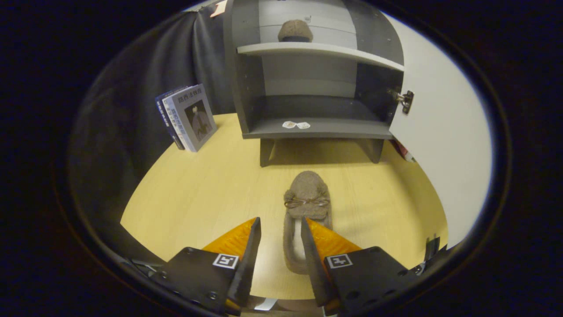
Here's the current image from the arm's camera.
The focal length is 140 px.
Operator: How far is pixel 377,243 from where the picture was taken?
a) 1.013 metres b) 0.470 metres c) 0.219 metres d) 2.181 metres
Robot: c)
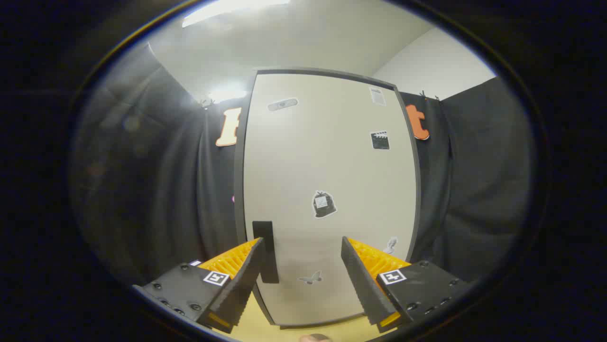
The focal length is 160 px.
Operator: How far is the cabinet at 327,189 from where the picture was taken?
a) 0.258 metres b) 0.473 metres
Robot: a)
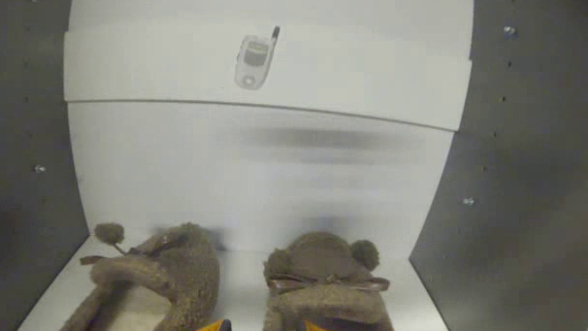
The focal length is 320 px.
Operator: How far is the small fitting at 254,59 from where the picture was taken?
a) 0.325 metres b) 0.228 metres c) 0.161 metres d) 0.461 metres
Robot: b)
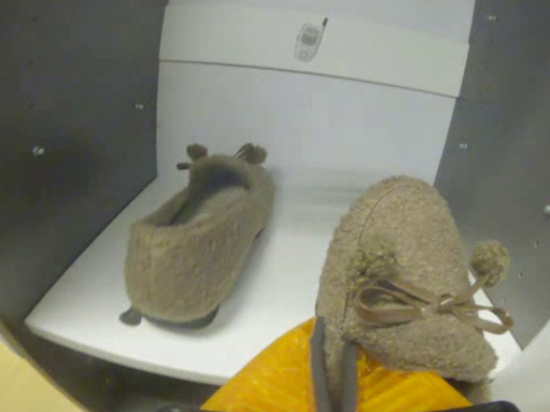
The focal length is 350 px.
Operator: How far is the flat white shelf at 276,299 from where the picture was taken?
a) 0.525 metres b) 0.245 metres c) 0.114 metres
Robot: b)
